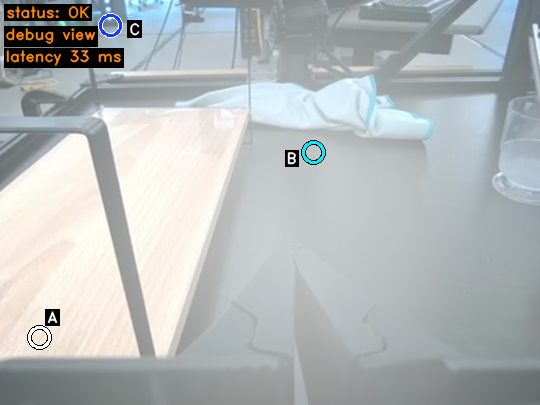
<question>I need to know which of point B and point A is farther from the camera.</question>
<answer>point B</answer>
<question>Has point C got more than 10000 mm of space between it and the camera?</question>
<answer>no</answer>
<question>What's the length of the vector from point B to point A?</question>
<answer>approximately 374 mm</answer>
